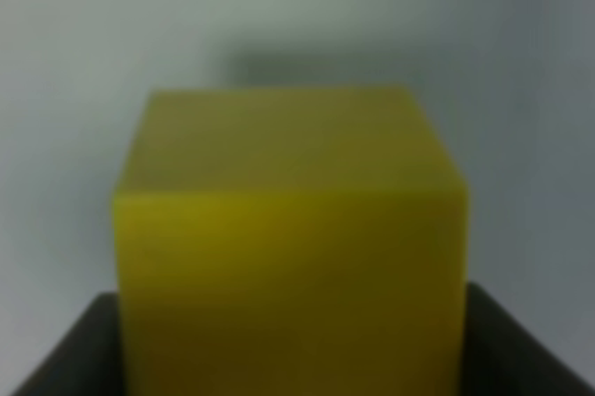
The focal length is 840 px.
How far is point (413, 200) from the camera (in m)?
0.096
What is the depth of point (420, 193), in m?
0.096
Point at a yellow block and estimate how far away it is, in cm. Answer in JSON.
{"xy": [290, 221], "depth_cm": 9.7}
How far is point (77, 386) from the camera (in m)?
0.090
